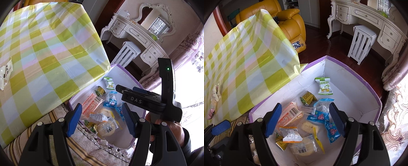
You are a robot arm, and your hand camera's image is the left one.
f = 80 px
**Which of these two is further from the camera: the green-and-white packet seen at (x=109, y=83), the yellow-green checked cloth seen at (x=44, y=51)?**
The green-and-white packet.

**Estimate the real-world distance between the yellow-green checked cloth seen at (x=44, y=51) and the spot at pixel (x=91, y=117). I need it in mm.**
282 mm.

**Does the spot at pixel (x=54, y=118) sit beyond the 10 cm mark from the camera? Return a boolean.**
True

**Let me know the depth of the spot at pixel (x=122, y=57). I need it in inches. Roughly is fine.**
45 in.

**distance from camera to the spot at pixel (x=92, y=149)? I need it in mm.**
99 mm.

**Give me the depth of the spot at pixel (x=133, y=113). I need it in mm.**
88 mm.

